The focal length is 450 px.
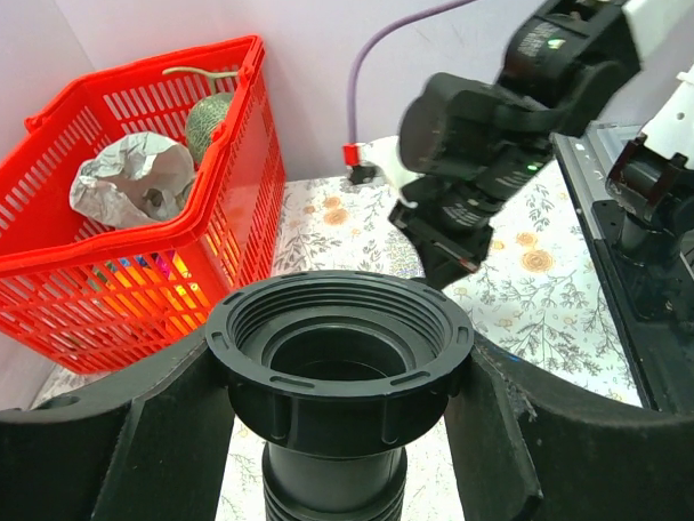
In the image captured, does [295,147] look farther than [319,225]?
Yes

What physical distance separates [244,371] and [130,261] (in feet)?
1.127

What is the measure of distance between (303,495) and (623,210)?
0.607 meters

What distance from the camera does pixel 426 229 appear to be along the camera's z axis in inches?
16.26

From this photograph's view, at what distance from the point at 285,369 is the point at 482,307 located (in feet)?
1.446

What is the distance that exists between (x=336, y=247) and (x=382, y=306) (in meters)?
0.523

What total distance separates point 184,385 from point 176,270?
34.8cm

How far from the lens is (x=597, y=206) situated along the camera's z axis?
601 millimetres

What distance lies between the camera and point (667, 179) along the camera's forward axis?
42.1 centimetres

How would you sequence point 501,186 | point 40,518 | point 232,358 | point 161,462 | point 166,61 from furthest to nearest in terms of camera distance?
point 166,61
point 501,186
point 232,358
point 161,462
point 40,518

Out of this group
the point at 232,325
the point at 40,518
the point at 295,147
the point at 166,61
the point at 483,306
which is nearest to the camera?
the point at 40,518

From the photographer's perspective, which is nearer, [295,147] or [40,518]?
[40,518]

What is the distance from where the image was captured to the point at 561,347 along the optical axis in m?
0.477

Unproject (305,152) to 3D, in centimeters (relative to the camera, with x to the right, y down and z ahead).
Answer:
(-7.6, -19.6, 81.7)

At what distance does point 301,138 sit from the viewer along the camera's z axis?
79.8cm

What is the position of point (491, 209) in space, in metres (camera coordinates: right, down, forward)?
(0.125, -0.044, 0.387)

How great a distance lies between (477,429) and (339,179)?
71.1cm

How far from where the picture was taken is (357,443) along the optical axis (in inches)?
3.73

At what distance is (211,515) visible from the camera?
112 mm

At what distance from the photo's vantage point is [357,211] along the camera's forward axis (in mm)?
712

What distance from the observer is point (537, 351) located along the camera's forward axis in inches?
18.93

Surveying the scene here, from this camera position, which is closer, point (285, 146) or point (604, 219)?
point (604, 219)

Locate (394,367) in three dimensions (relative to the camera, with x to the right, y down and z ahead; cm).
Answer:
(1.4, 3.2, 13.5)
